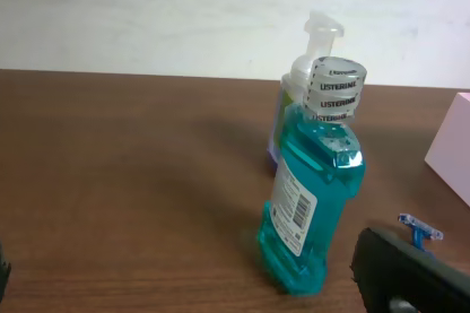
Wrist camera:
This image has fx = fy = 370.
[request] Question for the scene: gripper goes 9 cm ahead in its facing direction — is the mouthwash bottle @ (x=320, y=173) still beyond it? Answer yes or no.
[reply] yes
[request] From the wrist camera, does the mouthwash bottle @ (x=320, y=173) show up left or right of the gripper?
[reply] right
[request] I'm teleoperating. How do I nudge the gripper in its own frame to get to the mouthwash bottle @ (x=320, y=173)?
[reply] 8.5 cm right, then 5.7 cm down, then 11.8 cm forward
